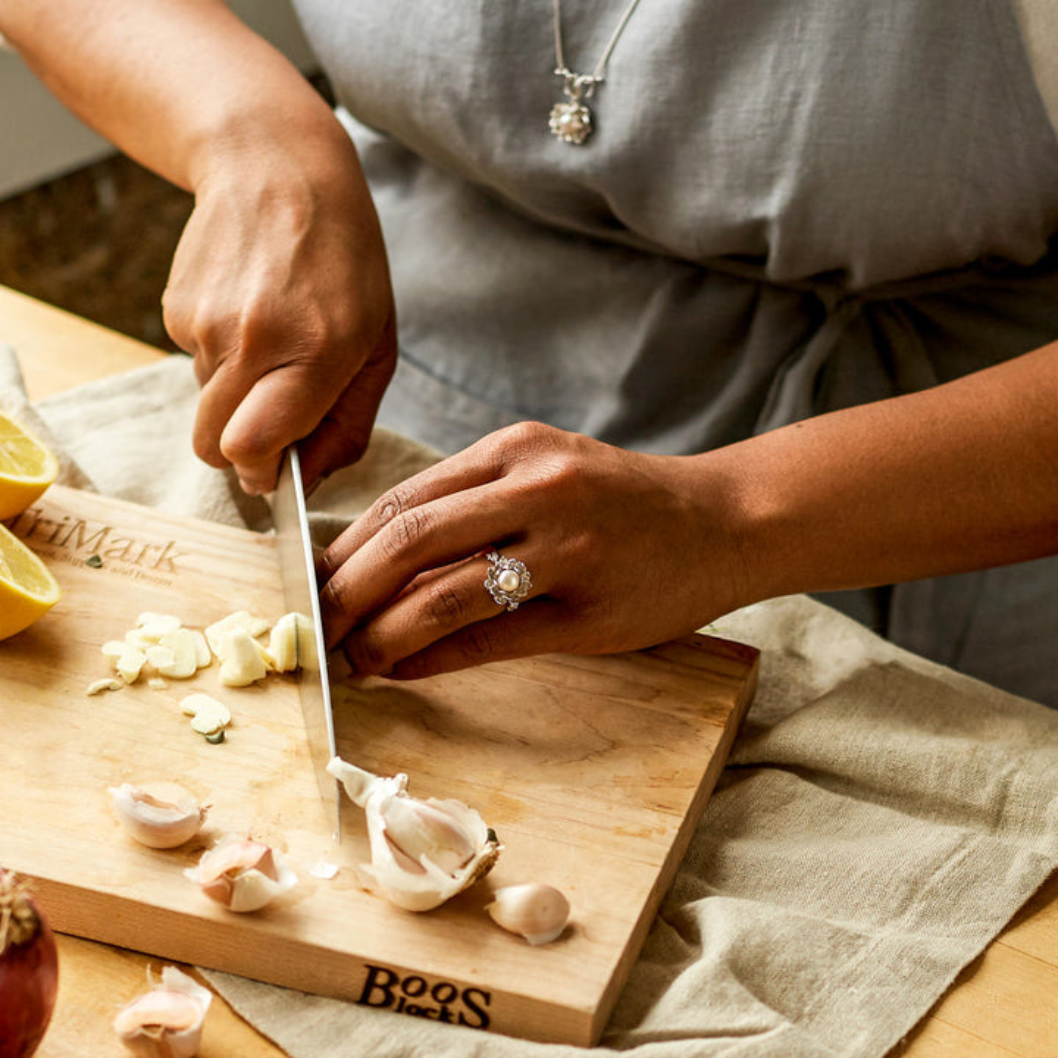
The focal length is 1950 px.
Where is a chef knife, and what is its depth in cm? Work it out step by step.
Location: (310, 607)
Opposite edges: (284, 454), (337, 839)
Size in pixels = √((337 − 284)² + (839 − 454)²) = 389 px
Actual size ≈ 16.5 cm
Distance from the camera = focal length × actual size ÷ size in pixels = 1950 × 16.5 ÷ 389 = 82.7 cm
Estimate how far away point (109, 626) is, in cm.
85.1
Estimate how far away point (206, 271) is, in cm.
91.2
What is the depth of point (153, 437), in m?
1.014
